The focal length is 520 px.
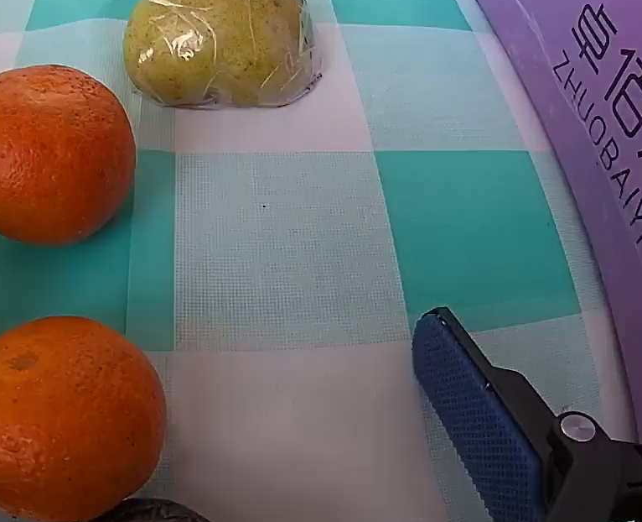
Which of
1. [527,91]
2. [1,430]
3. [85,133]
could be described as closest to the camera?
[1,430]

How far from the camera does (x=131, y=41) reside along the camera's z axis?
0.13 m

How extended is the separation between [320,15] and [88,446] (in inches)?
6.21

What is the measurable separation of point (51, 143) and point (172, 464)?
0.236 ft

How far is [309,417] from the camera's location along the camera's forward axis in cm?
11.3

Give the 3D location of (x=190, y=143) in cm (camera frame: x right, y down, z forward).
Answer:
(-3.6, -3.2, 13.7)

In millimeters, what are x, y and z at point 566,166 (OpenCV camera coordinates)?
(81, -26, 153)

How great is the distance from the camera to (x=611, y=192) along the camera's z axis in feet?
0.42

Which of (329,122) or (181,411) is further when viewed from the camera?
(329,122)

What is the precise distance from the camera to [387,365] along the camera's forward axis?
0.12 m

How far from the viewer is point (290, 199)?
136 millimetres

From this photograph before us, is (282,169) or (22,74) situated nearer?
(22,74)

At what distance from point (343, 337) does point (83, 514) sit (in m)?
0.07

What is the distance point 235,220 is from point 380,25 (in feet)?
0.32

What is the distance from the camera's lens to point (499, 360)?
0.418 ft

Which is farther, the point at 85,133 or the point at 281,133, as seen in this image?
the point at 281,133

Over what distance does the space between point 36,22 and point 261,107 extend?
90 mm

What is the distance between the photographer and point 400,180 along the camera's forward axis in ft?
0.48

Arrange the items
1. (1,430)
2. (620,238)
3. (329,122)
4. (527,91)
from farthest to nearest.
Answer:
1. (527,91)
2. (329,122)
3. (620,238)
4. (1,430)

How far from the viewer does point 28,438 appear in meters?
0.07

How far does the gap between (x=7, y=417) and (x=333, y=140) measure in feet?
0.37

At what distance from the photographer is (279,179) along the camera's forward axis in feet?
0.45

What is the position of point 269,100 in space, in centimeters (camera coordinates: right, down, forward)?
(-1.4, -4.6, 14.4)
